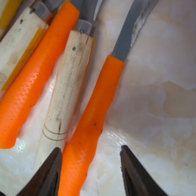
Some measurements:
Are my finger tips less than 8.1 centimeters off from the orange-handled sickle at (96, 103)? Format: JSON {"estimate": true}
